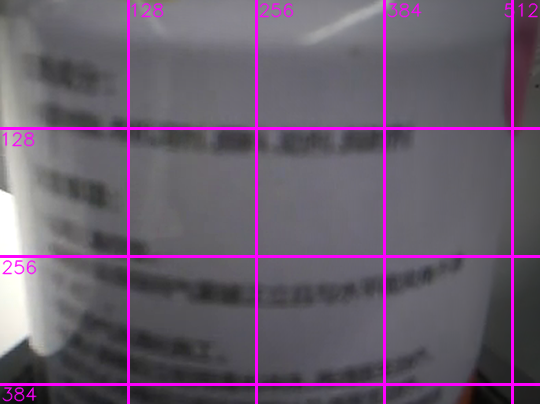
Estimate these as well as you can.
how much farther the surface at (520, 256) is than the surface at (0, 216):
31.9 centimeters
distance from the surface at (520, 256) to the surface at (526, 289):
5.7 centimeters
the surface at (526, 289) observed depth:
99.0 centimeters
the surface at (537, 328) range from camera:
101.8 centimeters
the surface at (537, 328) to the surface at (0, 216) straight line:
77.2 centimeters
